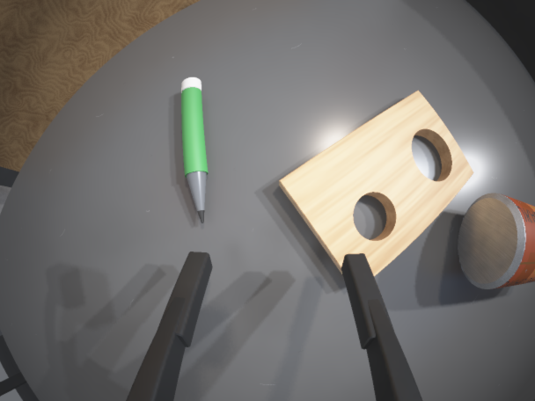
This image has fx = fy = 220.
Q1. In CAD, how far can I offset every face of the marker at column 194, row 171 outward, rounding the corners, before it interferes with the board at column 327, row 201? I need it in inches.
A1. about 1.8 inches

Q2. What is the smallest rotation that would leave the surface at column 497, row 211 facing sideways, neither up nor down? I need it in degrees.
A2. about 0°

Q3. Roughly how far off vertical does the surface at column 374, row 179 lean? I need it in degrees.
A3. about 90°

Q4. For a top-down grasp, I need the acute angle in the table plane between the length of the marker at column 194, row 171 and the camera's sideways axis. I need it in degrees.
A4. about 80°

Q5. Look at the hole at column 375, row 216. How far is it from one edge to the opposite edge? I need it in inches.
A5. about 1.2 inches

